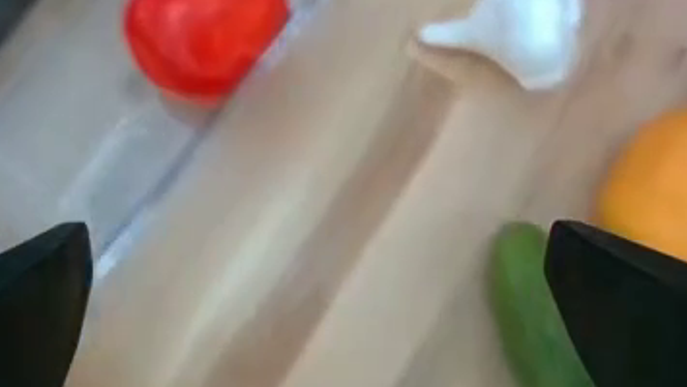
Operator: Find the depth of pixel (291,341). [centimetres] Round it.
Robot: Approx. 30 cm
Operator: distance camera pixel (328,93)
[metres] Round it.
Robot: Approx. 0.32 m
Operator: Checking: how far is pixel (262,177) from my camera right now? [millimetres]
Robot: Approx. 313 mm
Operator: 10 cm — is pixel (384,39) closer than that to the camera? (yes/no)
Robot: No
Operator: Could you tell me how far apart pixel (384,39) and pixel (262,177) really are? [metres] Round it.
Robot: Approx. 0.10 m
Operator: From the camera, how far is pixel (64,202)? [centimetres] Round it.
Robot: Approx. 30 cm
